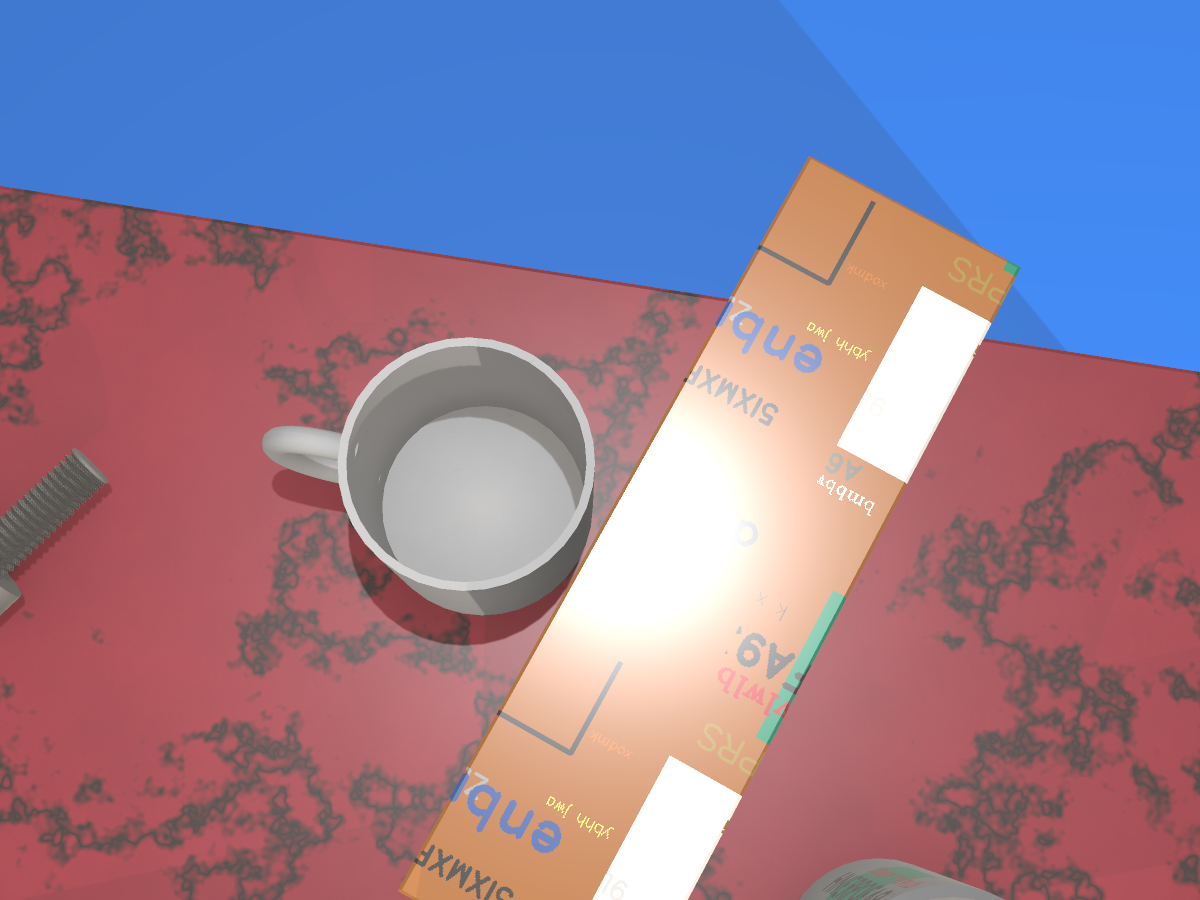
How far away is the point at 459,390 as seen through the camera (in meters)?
0.64

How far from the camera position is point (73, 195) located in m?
1.37

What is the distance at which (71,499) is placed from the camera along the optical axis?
643mm

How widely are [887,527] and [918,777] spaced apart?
102 millimetres

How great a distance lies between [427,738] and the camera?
2.126ft

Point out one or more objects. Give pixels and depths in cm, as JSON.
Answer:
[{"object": "bolt", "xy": [43, 515], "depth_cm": 63.6}, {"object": "mug", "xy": [461, 473], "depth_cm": 66.3}]

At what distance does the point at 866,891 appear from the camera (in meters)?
0.55

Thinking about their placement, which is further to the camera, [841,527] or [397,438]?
[397,438]

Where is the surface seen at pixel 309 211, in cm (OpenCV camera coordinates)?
(-24.8, -20.4, 137.4)

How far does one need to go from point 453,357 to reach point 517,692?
0.24m

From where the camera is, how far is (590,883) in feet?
1.18

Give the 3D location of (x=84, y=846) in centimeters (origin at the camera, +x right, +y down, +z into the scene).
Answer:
(-20.5, 15.7, 63.9)

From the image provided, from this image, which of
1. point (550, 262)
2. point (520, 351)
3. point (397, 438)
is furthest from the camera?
point (550, 262)

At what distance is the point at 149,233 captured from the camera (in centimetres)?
68.5

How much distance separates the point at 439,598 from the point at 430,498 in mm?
68

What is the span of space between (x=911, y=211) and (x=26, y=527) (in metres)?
0.40

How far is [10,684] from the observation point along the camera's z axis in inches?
25.58

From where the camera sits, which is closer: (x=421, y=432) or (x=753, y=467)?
(x=753, y=467)
